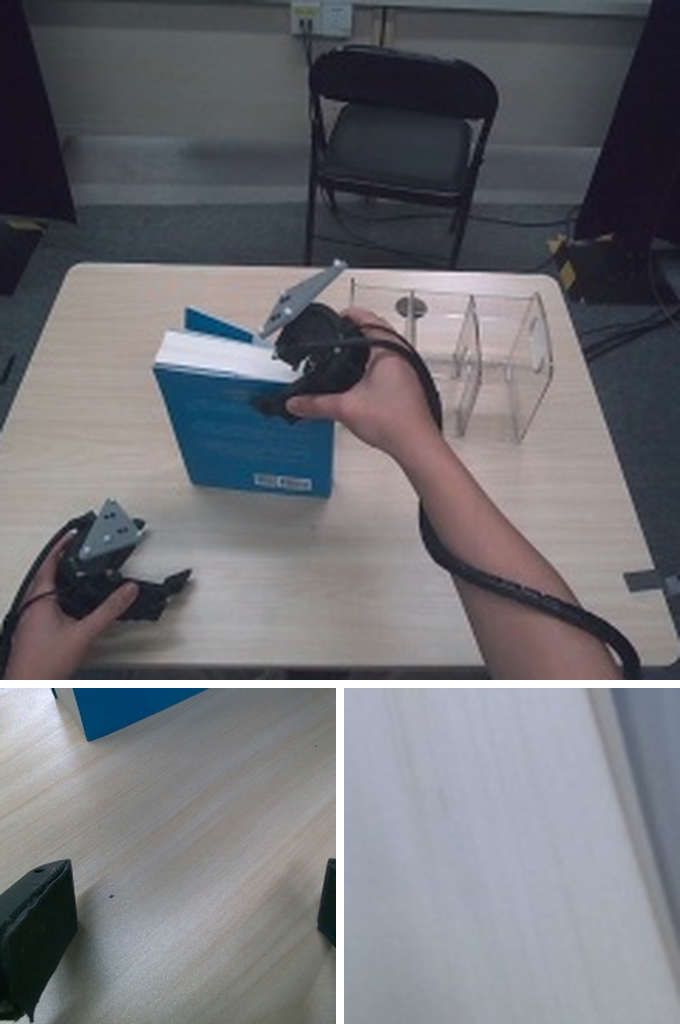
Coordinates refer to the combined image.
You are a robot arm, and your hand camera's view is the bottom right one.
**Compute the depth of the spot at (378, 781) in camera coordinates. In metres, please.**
0.074 m

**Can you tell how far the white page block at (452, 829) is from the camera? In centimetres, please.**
7.4 cm

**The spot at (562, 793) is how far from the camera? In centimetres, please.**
7.6 cm

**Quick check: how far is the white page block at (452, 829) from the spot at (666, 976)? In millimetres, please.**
27 mm

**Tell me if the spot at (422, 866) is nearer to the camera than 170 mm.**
yep

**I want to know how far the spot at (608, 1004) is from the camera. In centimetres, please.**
7.2 cm

